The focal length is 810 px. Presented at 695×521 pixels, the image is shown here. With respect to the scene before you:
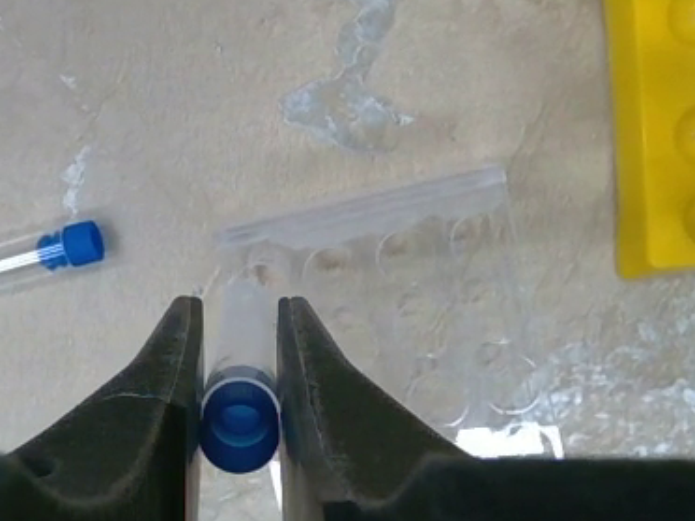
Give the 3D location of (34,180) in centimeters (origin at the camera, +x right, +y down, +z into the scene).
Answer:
(-9.4, -2.4, 23.4)

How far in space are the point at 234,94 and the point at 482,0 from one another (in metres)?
0.075

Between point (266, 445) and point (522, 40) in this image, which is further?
point (522, 40)

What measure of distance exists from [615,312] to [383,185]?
0.077 metres

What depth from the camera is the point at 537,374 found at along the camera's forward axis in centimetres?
24.8

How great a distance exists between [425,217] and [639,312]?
2.67 inches

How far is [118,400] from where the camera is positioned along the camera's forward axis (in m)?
0.094

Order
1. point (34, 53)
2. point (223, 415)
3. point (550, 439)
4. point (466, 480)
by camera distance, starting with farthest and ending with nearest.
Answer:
point (550, 439)
point (34, 53)
point (223, 415)
point (466, 480)

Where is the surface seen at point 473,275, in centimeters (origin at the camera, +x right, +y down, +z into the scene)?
(3.6, 0.4, 24.3)

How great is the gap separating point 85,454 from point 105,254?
0.556 feet

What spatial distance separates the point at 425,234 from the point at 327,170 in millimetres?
34

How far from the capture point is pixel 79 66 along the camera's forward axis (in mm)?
231

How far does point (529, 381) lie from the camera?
0.813 ft

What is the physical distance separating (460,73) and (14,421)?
171 mm

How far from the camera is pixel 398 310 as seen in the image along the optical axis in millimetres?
244

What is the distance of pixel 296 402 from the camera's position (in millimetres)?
99

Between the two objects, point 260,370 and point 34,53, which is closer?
point 260,370

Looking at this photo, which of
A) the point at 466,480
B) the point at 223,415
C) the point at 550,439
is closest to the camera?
the point at 466,480

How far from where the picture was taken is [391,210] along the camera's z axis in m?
0.240

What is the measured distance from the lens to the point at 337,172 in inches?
9.37

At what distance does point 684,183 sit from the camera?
8.98 inches

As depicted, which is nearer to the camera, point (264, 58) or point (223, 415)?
point (223, 415)

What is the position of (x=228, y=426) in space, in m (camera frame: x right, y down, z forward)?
(-0.016, 0.023, 0.110)
